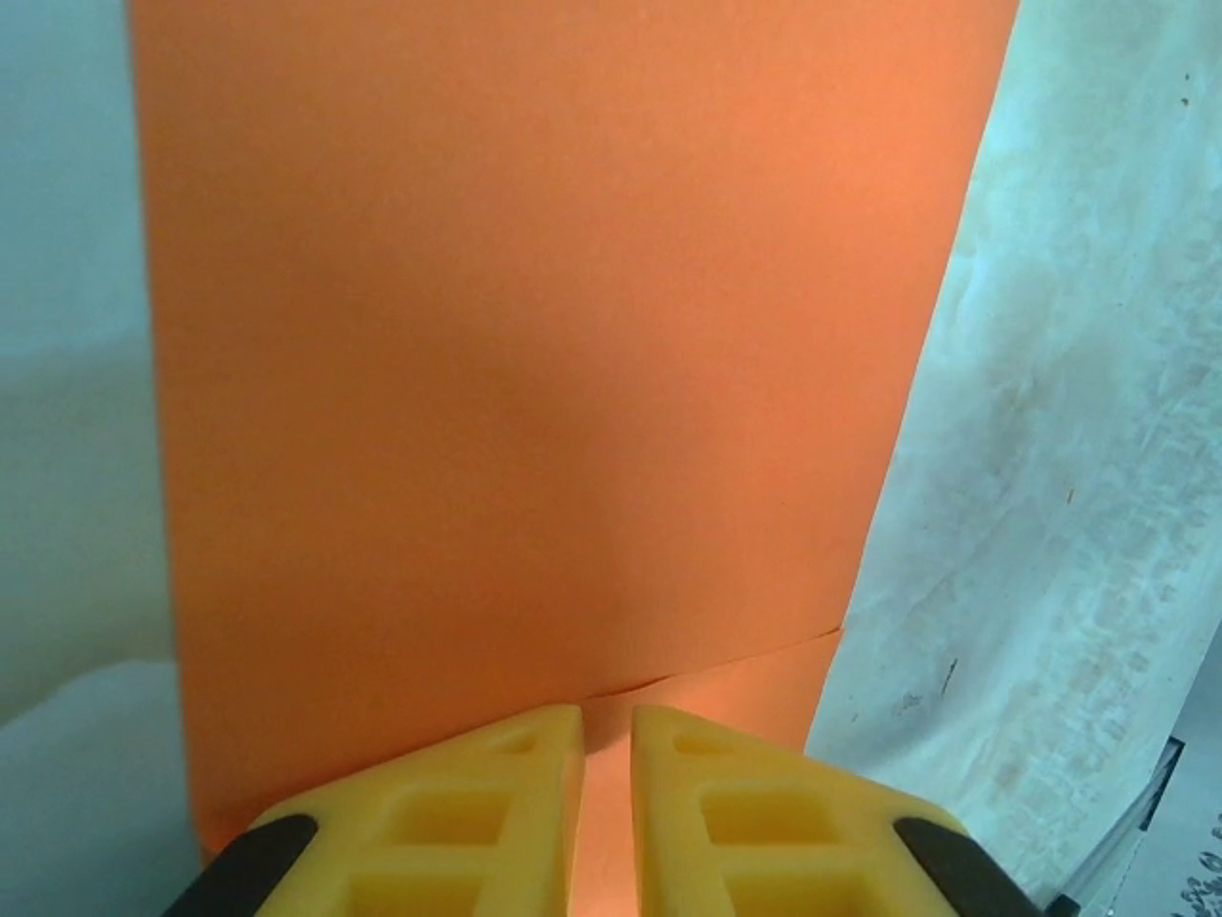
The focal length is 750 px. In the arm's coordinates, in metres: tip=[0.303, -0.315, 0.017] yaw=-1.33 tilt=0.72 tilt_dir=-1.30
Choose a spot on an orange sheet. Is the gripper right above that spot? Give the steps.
Orange sheet: at (545, 291)
Where the gripper would land: (594, 730)
Offset right in the image ≈ -0.006 m
Offset up in the image ≈ 0.056 m
Image right, in the arm's axes = (cos(yaw), sin(yaw)) = (cos(-1.33), sin(-1.33)) = (0.238, -0.971)
Image up, in the arm's axes = (-sin(yaw), cos(yaw)) = (0.971, 0.238)
Move = offset right · image right + offset up · image up = -0.006 · (0.238, -0.971) + 0.056 · (0.971, 0.238) = (0.053, 0.019) m
Target = tip + move = (0.303, -0.315) + (0.053, 0.019) = (0.356, -0.296) m
Length of the move = √(0.053² + 0.019²) = 0.056 m
Lined up (within 0.02 m)? 0.056 ≥ 0.02, so no
